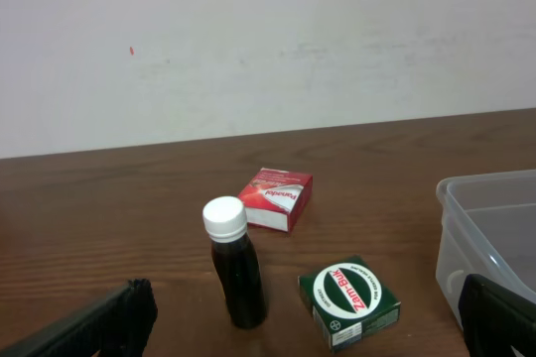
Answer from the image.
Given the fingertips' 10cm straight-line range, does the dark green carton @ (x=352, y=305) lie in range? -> no
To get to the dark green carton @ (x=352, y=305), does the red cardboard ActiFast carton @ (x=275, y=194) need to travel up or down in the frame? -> down
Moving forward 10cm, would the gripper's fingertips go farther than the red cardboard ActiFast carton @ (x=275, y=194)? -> no
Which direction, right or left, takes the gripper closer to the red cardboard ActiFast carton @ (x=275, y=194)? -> left
